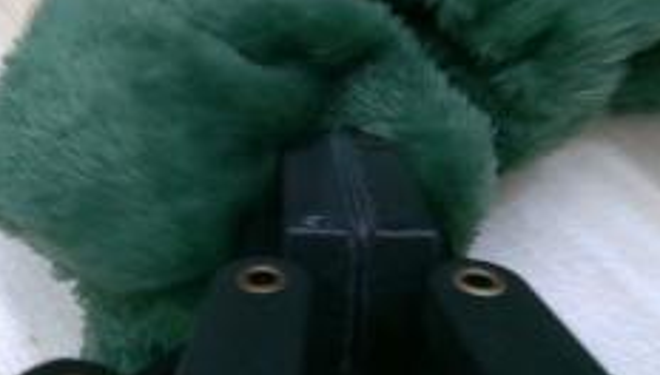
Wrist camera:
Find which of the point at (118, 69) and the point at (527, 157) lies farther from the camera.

the point at (527, 157)

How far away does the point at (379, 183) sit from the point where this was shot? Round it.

about 8 centimeters

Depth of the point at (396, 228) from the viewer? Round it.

about 7 centimeters

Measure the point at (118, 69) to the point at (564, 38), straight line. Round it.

about 7 centimeters

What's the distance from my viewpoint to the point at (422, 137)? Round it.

about 9 centimeters

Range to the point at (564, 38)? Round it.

about 10 centimeters

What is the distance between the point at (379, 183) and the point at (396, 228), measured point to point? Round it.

about 1 centimeter

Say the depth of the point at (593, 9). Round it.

about 10 centimeters

